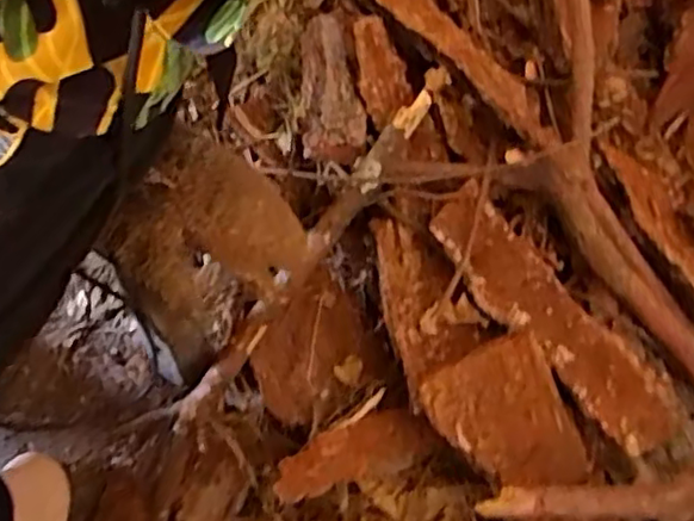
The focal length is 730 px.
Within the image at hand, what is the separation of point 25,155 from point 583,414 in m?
0.48

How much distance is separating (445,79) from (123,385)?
402 mm

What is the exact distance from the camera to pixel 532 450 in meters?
0.60

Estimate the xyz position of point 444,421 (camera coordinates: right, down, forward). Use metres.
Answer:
(0.075, 0.126, 0.580)

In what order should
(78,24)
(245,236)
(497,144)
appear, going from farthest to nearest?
1. (497,144)
2. (245,236)
3. (78,24)

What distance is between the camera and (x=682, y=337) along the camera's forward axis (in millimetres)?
626

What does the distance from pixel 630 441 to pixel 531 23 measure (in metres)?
0.37

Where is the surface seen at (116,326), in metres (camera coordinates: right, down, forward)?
(-0.225, 0.064, 0.702)

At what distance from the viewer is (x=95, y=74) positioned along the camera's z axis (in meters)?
0.29

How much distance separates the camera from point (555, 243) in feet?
2.19

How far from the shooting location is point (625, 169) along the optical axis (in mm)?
667

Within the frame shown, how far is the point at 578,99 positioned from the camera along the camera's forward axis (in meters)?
0.63

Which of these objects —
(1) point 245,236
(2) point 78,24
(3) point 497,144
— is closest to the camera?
(2) point 78,24

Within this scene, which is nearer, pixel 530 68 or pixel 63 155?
pixel 63 155

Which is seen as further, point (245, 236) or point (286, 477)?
point (286, 477)

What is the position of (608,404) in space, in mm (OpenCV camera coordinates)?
(206, 114, 596)

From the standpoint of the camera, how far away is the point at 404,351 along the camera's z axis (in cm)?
60.0

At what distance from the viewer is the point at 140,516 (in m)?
0.64

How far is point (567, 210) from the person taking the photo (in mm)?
630

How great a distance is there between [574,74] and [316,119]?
222 mm

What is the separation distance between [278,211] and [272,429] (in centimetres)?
25.7

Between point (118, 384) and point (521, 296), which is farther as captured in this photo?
point (118, 384)

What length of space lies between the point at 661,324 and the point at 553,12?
0.29m
